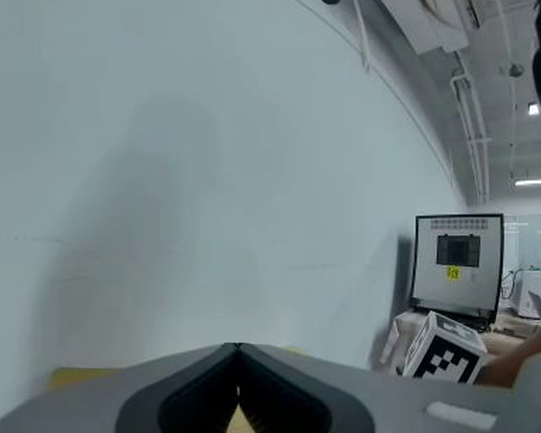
Tell me which of point <141, 356> and point <158, 45> is more distant from the lens. -> In terms of distance to the camera, between point <141, 356> and point <158, 45> the larger belongs to point <158, 45>.
Tell me which of point <78, 260> and point <303, 322> is more distant from the lens. -> In terms of distance to the camera, between point <78, 260> and point <303, 322> the larger belongs to point <303, 322>.
how far apart point <141, 356> and point <61, 161>
Measure in mm. -> The segment joining point <141, 356> and point <61, 161> has a length of 416 millimetres.
Please verify whether the lens is less than 200 millimetres from point <61, 161>. -> nope
Find the distance between point <78, 260> and point <158, 45>. Measure in mm. -> The vector from point <78, 260> to point <158, 45> has a length of 515 millimetres.
How far is point <61, 264> from me, looking through this camera? Measure in mm. -> The distance between the lens and point <61, 264> is 261 millimetres.
Give the depth of point <185, 257> relative to the camera. Measure in mm. -> Point <185, 257> appears at a camera distance of 406 millimetres.
how far is point <303, 322> from point <61, 264> in real life
Measure in mm. -> The distance from point <61, 264> to point <303, 322> is 624 millimetres.
